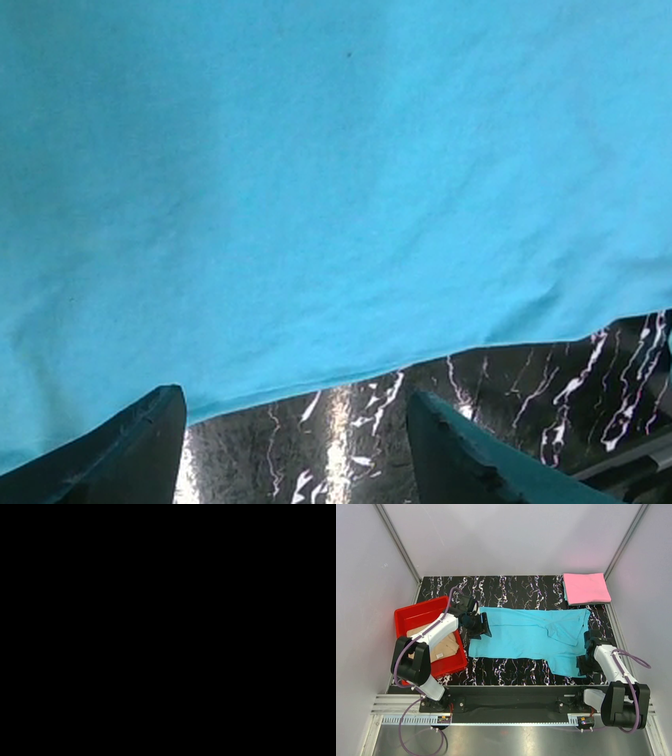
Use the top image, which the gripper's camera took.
Input: pointing line of jaws within 2.7 cm of the shirt at pixel (271, 144)
[A] No [B] Yes
Output: B
Input: Given the gripper's current pointing direction, how far ahead of the fingertips is the shirt at pixel (271, 144)?
[A] 9.5 cm [B] 17.7 cm
Output: A
